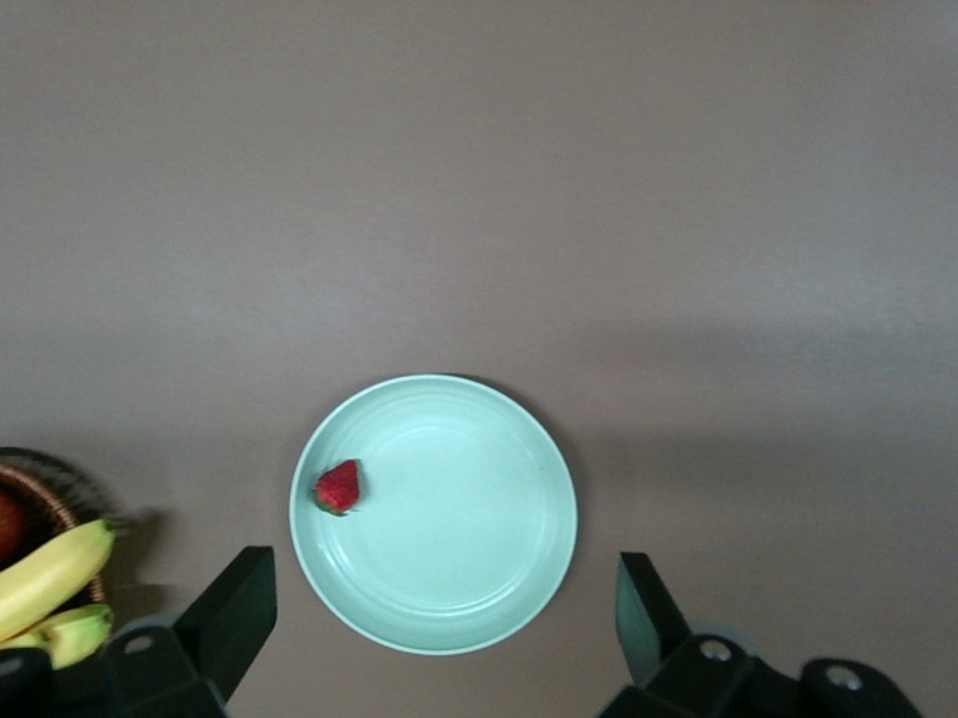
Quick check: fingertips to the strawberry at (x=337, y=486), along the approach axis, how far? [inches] 9.1 inches
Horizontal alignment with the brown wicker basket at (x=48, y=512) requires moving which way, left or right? left
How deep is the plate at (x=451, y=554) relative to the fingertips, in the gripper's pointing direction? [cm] 24.9 centimeters
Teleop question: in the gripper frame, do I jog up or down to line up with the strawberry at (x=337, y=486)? down
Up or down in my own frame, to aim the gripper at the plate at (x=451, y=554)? down
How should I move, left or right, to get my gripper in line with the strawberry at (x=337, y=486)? left
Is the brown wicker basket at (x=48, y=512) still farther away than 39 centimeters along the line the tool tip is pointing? no
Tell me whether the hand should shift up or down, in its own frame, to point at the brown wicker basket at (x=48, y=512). down
